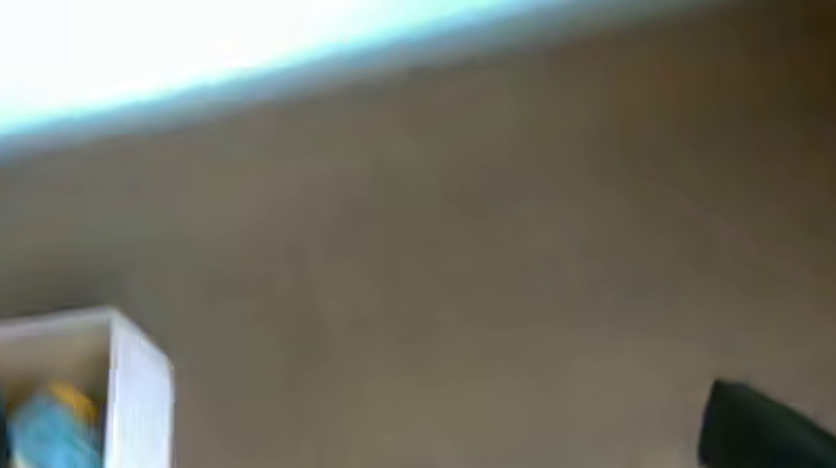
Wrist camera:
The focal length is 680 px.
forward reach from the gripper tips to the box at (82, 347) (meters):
0.26
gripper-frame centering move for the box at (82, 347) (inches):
left 6 / down 8
